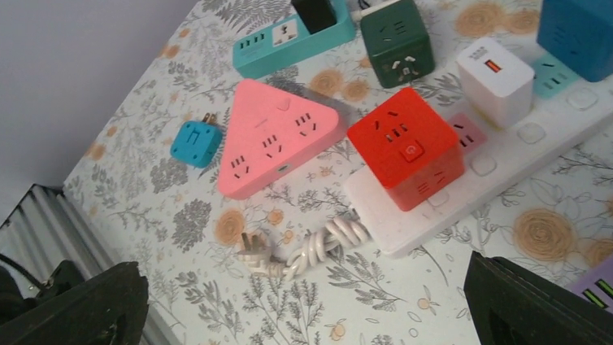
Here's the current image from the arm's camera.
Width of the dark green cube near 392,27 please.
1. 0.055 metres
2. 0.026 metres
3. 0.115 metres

1

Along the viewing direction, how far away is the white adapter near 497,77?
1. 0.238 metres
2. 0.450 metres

1

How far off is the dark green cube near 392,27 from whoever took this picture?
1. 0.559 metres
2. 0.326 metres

2

